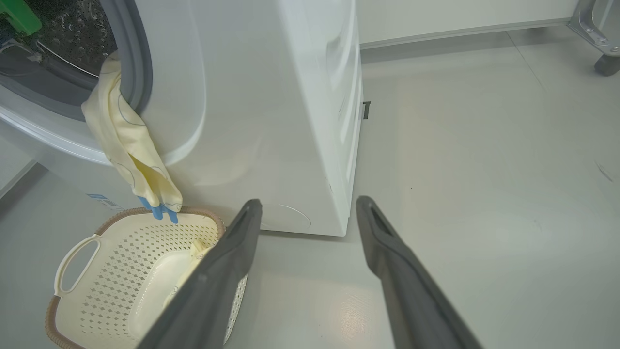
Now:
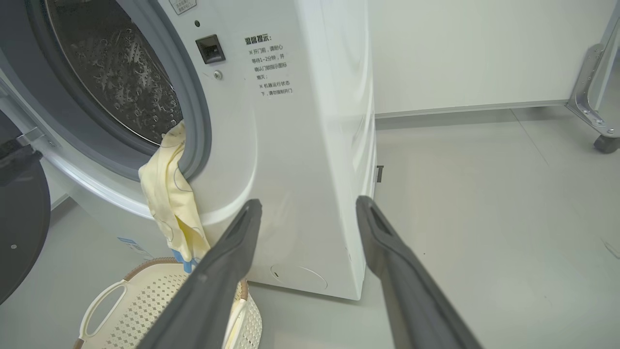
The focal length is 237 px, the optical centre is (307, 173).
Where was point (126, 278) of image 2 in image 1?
[97, 232]
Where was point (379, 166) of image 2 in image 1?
[366, 103]
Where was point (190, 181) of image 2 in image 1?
[139, 113]
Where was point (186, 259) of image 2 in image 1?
[153, 204]
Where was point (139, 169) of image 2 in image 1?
[81, 106]
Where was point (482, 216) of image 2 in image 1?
[474, 145]
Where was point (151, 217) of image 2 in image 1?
[108, 162]
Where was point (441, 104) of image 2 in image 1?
[433, 27]
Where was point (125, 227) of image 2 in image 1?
[88, 180]
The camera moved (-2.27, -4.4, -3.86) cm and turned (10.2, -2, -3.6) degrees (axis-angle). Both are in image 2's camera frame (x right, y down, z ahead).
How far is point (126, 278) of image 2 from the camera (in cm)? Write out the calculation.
Match in image 1: (97, 232)
Lens distortion: too large to triangulate
Depth: about 42.3 cm
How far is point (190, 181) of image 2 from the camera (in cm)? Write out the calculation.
Match in image 1: (139, 113)
Lens distortion: small
With the camera's turn undone = (139, 113) rotated by (-10.2, 2, 3.6) degrees = (159, 148)
Parallax in y = 148 - 181 = -33 px
Pixels from centre = 148 - 173 = -25 px
Depth = (focal length * move down - pixels from centre * move ahead) / parallax = (237 * (-4.4) - (-25) * (-3.86)) / (-33) = (-1042.8 - 96.5) / (-33) = -1139.3 / (-33) = 34.5 cm
